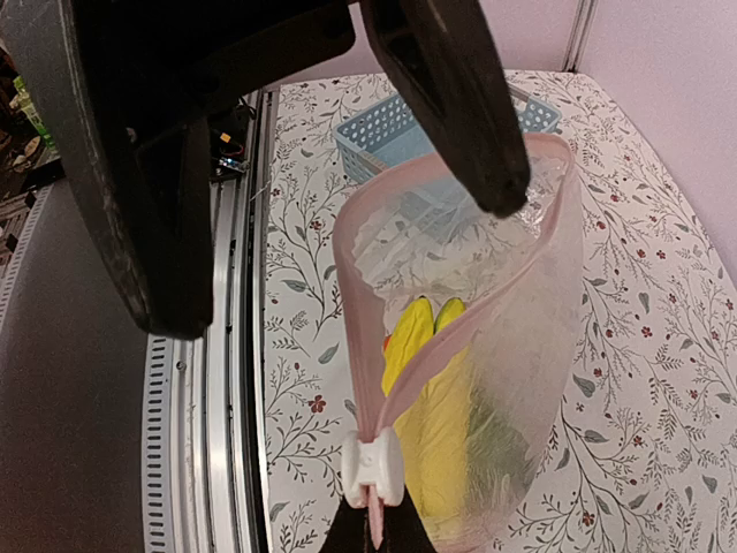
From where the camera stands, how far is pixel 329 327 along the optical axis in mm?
439

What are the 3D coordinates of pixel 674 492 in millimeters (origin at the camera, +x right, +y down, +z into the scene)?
(345, 248, 303)

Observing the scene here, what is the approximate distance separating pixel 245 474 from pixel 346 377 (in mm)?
150

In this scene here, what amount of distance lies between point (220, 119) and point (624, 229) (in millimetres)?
649

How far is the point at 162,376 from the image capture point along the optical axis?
1.340 feet

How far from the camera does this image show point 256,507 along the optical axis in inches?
13.17

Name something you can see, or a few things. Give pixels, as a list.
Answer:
- zipper (351, 334)

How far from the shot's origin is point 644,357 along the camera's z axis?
39.3 cm

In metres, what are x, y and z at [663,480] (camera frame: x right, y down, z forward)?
(0.331, 0.233, 0.312)

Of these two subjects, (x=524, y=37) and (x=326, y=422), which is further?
(x=524, y=37)

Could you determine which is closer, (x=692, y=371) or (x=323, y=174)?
(x=692, y=371)

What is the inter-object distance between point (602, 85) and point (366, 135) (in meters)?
0.591

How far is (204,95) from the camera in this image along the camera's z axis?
96 millimetres

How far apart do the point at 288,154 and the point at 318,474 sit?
0.465m

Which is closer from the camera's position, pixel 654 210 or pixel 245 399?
pixel 245 399

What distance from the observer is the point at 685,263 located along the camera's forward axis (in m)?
0.460

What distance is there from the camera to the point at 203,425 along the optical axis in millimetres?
378

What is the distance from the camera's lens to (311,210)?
53.1 cm
